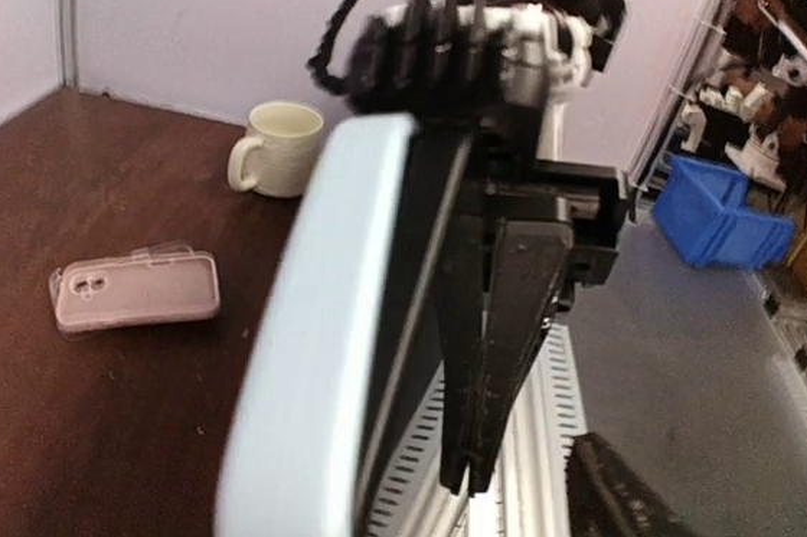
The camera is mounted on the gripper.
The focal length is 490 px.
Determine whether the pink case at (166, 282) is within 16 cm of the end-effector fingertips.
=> nope
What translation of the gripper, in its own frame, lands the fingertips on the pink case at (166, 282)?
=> left: 26.1 cm, down: 13.5 cm and forward: 25.8 cm
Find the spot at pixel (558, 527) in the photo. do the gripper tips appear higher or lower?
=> higher
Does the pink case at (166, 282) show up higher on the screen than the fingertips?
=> yep
